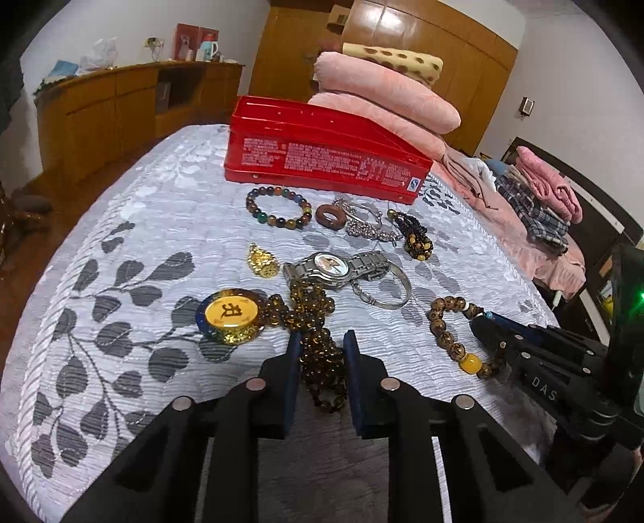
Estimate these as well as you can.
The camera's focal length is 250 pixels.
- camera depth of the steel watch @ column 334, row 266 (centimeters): 16.6
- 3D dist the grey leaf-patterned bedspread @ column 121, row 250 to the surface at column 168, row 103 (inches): 78.3
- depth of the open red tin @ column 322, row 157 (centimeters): 23.5
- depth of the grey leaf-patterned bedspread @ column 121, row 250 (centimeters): 13.1
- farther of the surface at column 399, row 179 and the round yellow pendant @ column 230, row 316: surface at column 399, row 179
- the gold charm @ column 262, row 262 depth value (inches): 6.2
